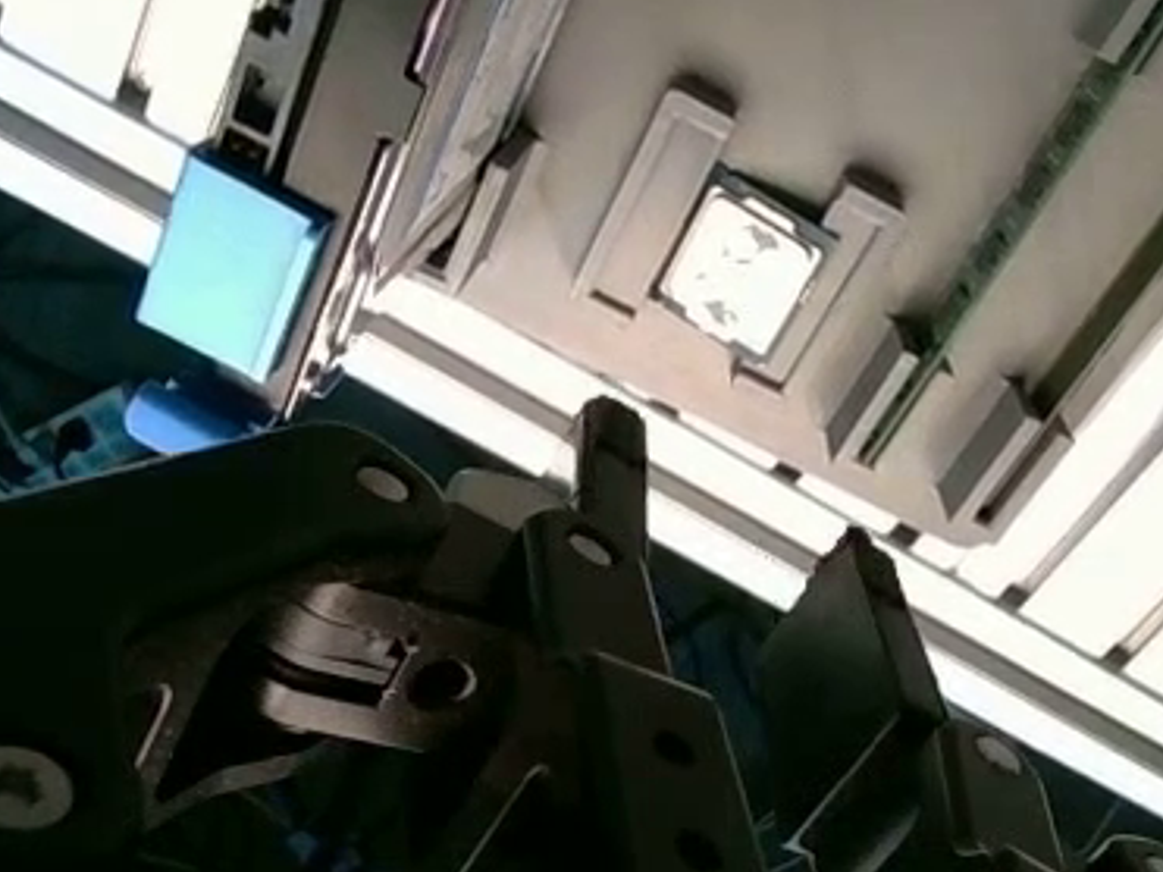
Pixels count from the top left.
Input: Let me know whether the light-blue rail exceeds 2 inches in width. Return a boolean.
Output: False
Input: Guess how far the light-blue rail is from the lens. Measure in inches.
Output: Around 6.7 inches
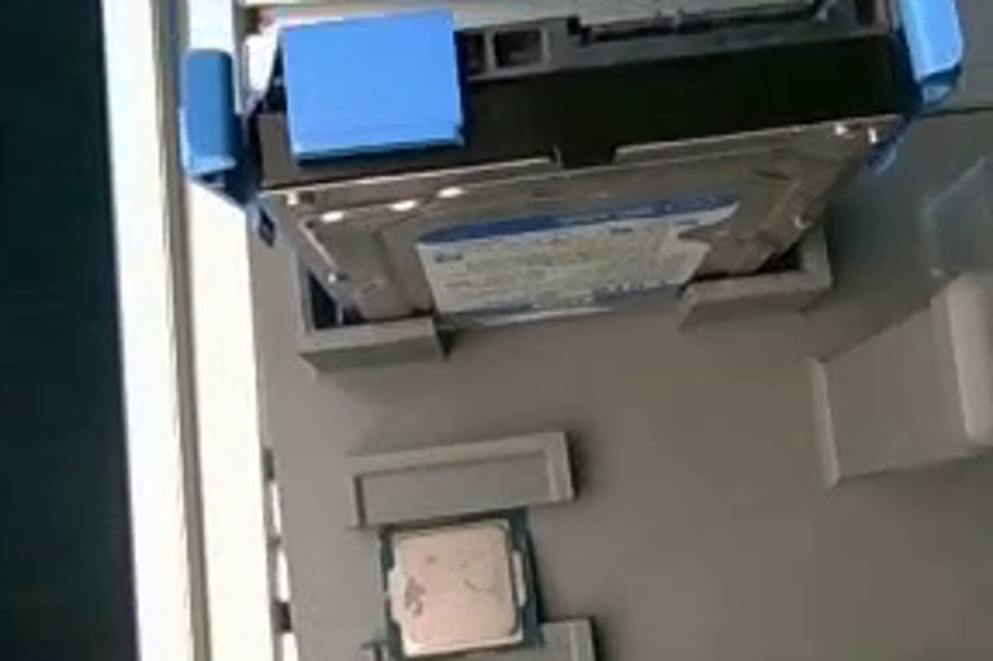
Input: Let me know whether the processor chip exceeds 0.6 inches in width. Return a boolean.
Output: True
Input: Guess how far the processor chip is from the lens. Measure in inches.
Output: Around 13.4 inches
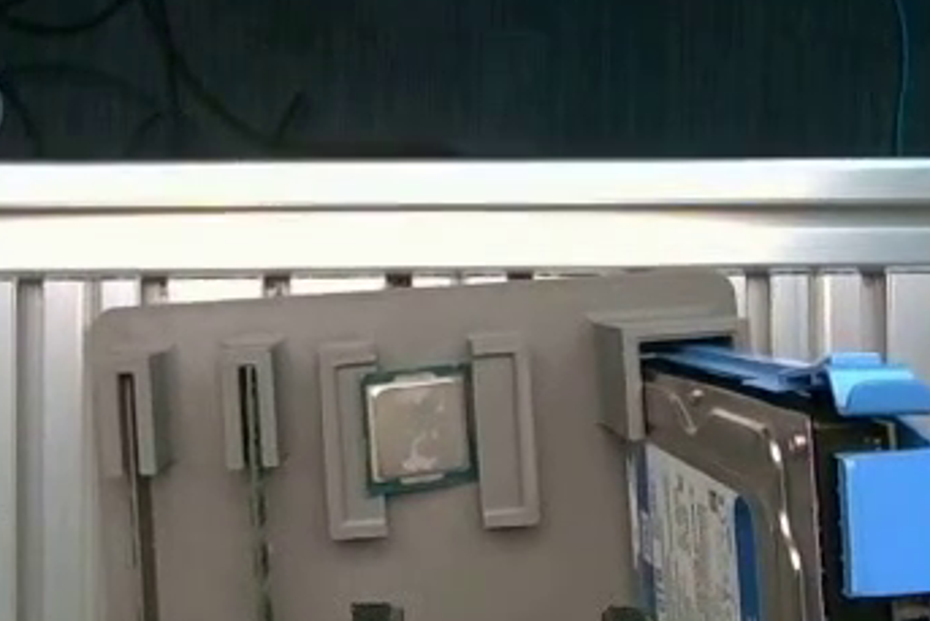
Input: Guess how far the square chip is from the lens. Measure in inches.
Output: Around 13.1 inches
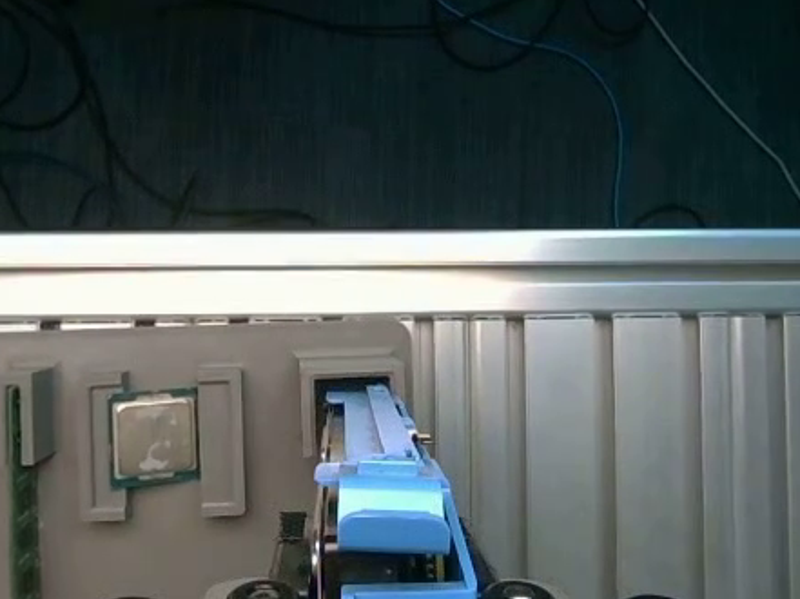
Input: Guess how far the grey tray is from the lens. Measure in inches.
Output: Around 11.7 inches
